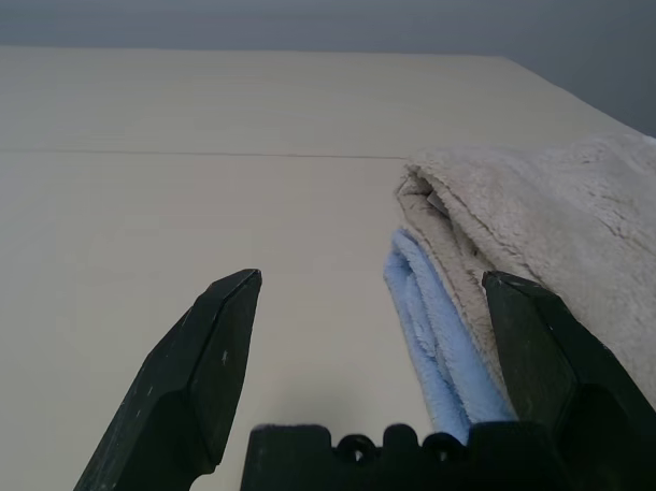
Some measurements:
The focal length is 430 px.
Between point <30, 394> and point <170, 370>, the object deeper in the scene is point <30, 394>.
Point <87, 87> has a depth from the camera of 61.8cm.
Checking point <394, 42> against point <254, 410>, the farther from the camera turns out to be point <394, 42>.
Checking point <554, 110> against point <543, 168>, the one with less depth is point <543, 168>.
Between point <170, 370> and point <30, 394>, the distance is 14.4cm.
